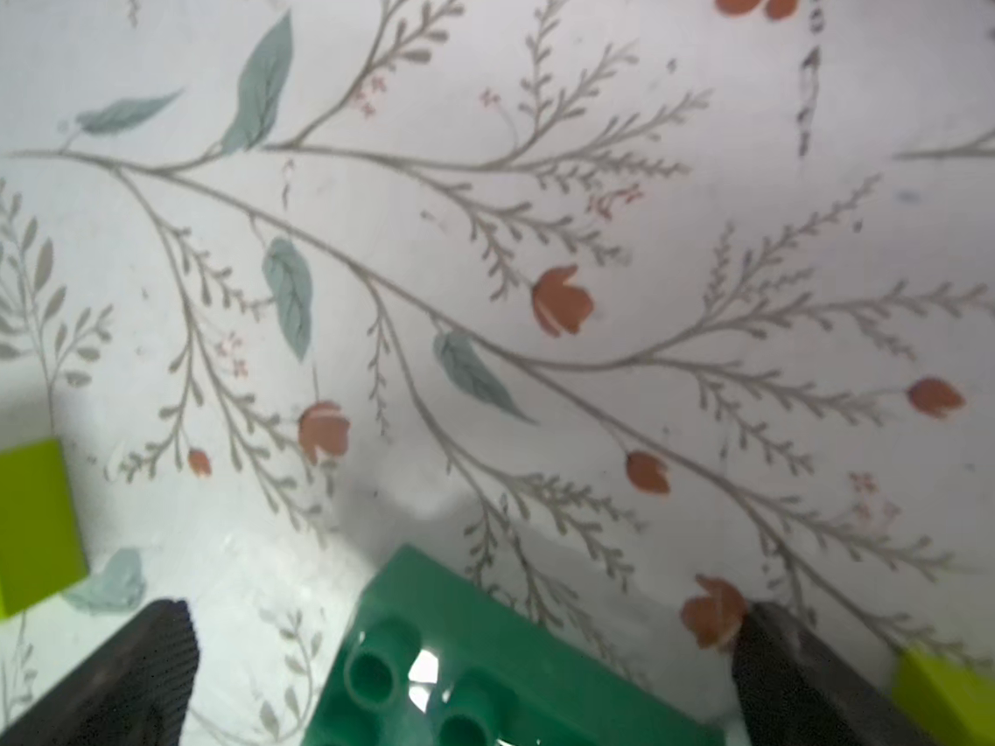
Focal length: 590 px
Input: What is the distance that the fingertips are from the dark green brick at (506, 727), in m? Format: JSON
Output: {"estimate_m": 0.012}
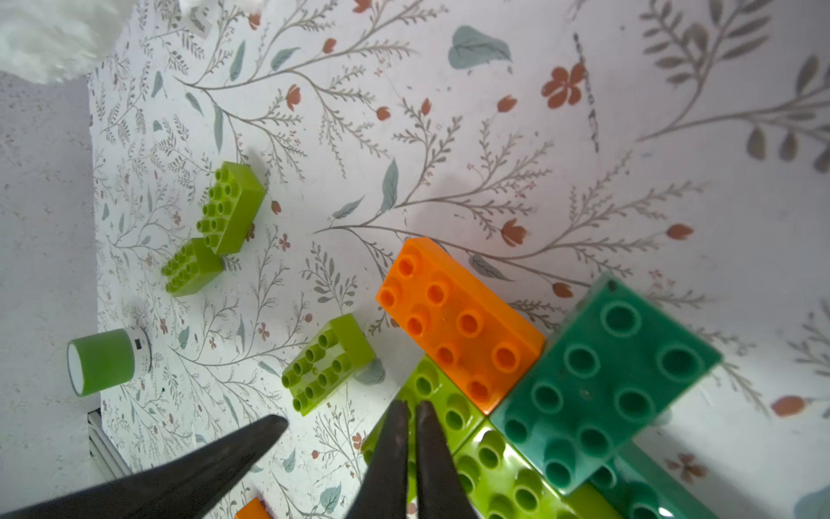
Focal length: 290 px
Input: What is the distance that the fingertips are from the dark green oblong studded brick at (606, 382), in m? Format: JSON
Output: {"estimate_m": 0.060}
